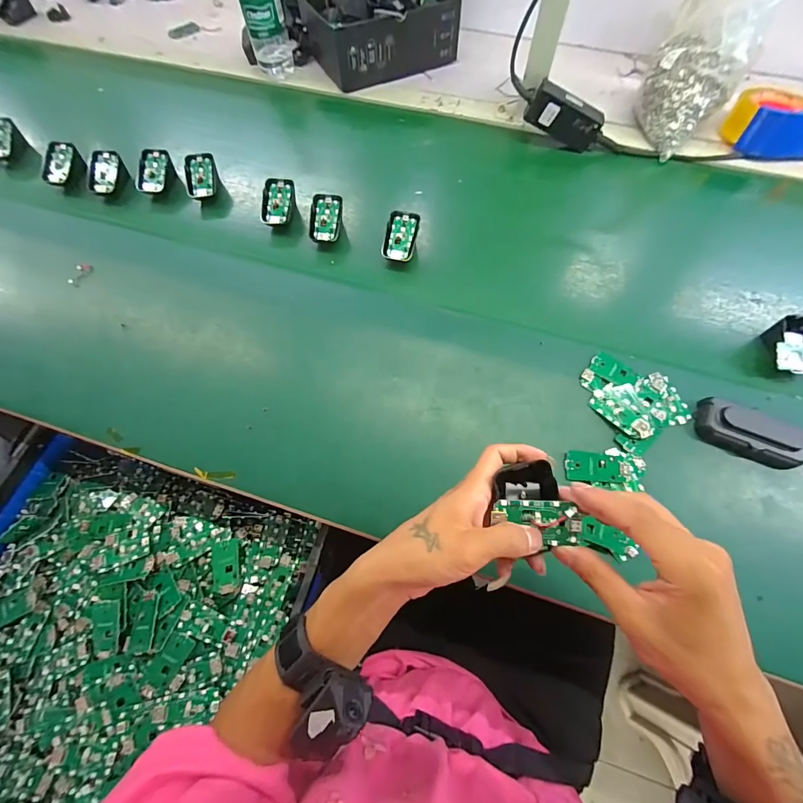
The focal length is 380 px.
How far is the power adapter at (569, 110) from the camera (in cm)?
59.9
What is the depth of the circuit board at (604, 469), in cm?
41.6
